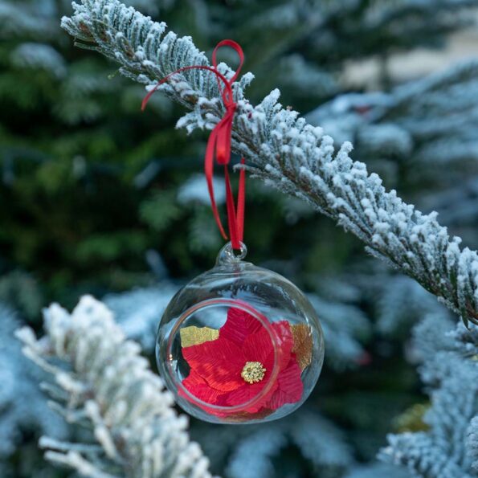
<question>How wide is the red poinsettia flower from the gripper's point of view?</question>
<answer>around 2.0 inches</answer>
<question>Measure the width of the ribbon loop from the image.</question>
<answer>around 1.6 inches</answer>
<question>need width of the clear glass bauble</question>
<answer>around 3.1 inches</answer>
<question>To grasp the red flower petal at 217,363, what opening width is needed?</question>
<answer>around 0.9 inches</answer>
